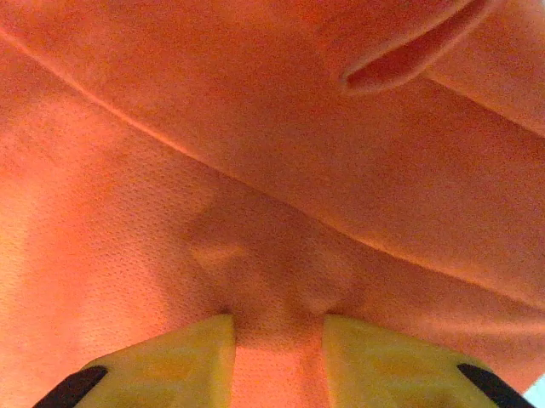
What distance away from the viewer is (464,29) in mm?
70

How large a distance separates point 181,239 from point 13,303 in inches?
2.25

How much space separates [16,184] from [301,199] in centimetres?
7.5

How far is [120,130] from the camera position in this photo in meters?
0.081

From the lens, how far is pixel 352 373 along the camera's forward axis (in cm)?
6.2

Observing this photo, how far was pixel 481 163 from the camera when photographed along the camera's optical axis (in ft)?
0.259

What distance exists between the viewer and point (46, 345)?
0.099 meters

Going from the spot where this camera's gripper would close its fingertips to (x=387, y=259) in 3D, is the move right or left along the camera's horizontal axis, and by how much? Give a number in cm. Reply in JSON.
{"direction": "right", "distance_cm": 2.8}

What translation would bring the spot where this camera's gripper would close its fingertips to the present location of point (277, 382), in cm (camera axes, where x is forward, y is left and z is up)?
(0.4, 0.0, -1.7)

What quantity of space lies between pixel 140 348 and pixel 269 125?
0.057m

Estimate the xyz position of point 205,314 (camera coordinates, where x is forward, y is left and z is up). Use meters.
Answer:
(0.090, 0.018, -0.029)

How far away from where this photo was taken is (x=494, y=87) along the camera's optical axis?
73mm

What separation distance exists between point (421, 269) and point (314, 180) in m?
0.036

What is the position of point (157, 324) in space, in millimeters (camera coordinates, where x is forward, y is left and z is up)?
(91, 32, -32)

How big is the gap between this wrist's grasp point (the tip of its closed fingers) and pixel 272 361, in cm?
1.0

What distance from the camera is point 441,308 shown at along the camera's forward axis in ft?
0.282

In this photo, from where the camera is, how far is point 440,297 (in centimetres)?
8.6

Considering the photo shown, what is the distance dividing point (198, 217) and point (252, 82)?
3.5 cm

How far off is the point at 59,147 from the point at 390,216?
3.34 inches

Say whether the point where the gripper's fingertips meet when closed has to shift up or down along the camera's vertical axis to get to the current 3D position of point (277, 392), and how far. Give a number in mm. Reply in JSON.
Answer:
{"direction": "down", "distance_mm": 21}

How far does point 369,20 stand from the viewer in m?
0.071

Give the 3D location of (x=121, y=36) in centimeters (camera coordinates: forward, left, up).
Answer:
(7.7, 3.6, 4.0)
